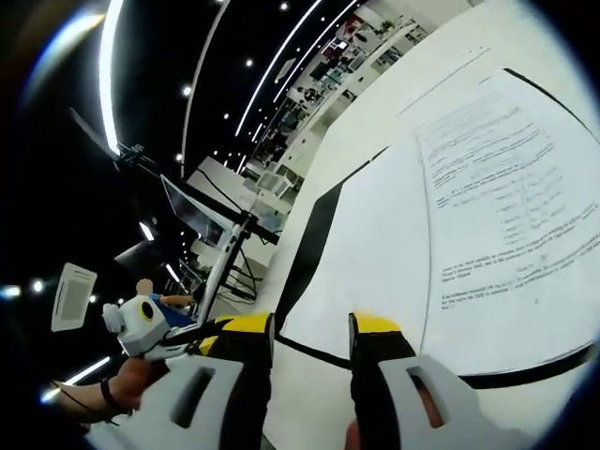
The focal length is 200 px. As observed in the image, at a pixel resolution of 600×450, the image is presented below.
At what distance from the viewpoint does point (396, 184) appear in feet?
0.723

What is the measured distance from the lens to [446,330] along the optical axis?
0.289ft

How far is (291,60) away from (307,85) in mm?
999

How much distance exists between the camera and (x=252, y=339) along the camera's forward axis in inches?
2.66

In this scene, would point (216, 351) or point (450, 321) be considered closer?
point (216, 351)

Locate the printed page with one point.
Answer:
(506, 187)

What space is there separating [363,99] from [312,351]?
2.790 ft

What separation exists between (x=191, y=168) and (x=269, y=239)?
4720 mm

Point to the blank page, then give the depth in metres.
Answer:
[375,254], 0.193 metres

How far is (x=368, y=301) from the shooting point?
0.166 meters

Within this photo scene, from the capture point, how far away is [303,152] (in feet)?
8.451

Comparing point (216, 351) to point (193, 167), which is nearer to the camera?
point (216, 351)

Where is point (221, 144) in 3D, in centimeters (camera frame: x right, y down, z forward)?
(-236.7, -233.0, 474.6)

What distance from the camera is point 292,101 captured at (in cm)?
478.4

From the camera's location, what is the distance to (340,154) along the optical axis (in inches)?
20.42

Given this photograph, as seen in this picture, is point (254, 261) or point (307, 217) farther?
point (254, 261)

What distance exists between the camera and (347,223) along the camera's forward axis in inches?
11.20

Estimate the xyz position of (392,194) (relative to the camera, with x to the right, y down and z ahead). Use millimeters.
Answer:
(100, -41, 217)

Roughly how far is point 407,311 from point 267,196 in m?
3.556
